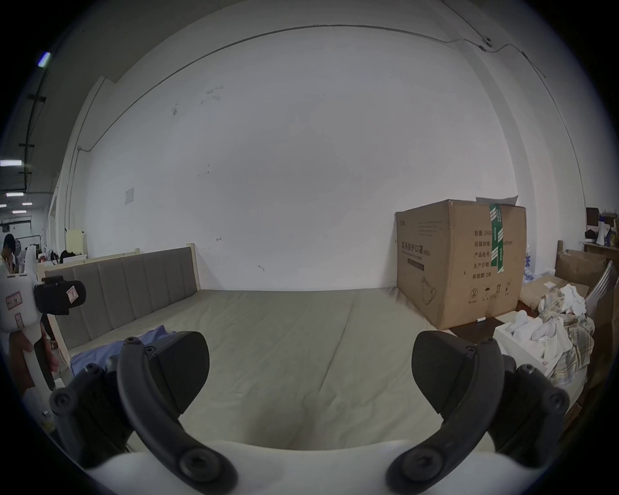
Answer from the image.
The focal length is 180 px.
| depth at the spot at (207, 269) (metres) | 1.3 |
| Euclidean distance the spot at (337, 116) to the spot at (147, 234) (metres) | 2.0 |
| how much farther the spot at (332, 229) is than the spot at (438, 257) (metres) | 0.6 |
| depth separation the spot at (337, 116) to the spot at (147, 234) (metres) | 0.3 |
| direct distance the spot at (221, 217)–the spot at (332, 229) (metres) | 0.8 |
